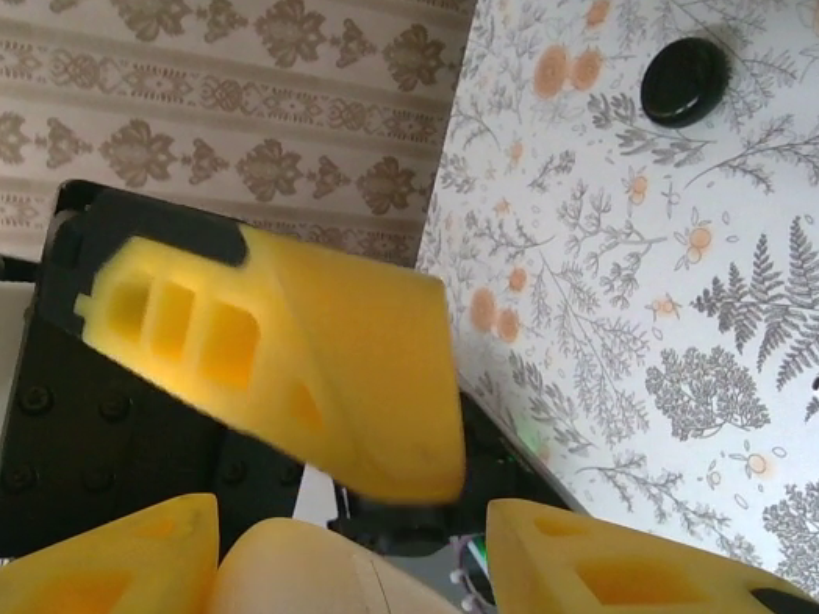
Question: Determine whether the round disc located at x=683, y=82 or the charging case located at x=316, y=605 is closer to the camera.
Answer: The charging case

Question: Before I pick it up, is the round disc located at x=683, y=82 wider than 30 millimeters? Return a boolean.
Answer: True

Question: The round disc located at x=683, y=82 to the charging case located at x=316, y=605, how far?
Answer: 35.2 centimeters

